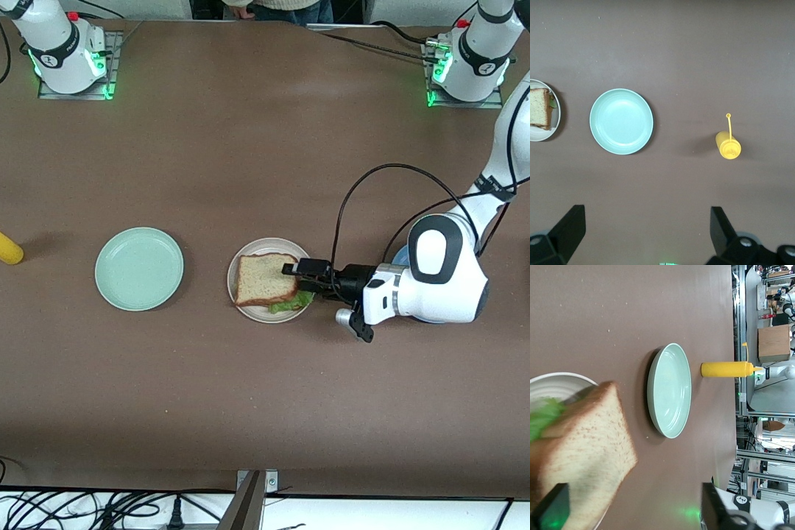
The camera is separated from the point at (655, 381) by 47cm.
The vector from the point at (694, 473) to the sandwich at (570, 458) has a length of 61cm.
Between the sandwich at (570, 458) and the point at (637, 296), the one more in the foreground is the sandwich at (570, 458).
